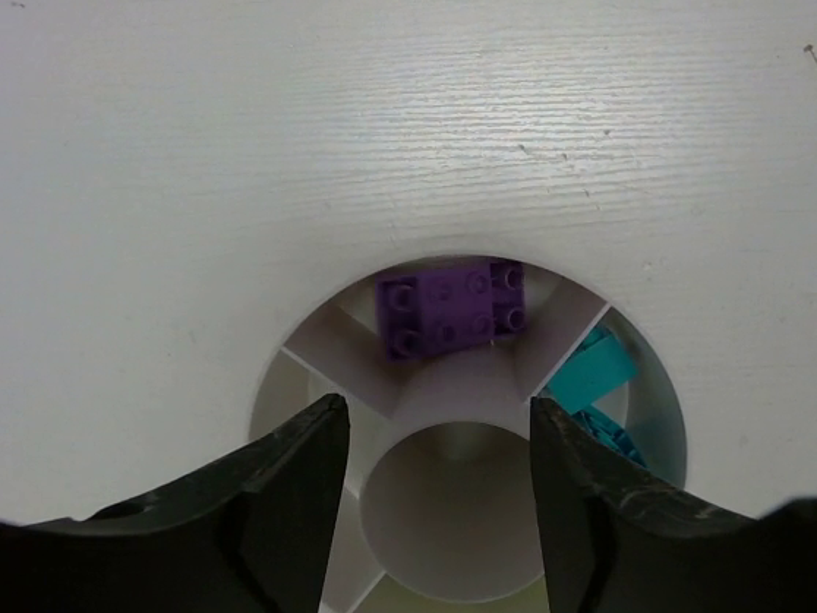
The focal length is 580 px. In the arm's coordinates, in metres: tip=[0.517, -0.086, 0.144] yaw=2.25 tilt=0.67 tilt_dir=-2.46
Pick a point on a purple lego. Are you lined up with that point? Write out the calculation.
Purple lego: at (434, 310)
Going straight down, the gripper lands at: (443, 364)
Gap right in the image ≈ -0.005 m
Gap up in the image ≈ 0.013 m
Image right, in the arm's axes = (cos(yaw), sin(yaw)) = (cos(2.25), sin(2.25)) = (-0.628, 0.778)
Image up, in the arm's axes = (-sin(yaw), cos(yaw)) = (-0.778, -0.628)
Move = gap right * image right + gap up * image up = -0.005 * (-0.628, 0.778) + 0.013 * (-0.778, -0.628) = (-0.007, -0.012) m
Target = tip + move = (0.517, -0.086) + (-0.007, -0.012) = (0.510, -0.098) m
Distance to move = sqrt((-0.007)^2 + (-0.012)^2) = 0.014 m
Lined up (within 0.02 m)? 0.014 < 0.02, so yes
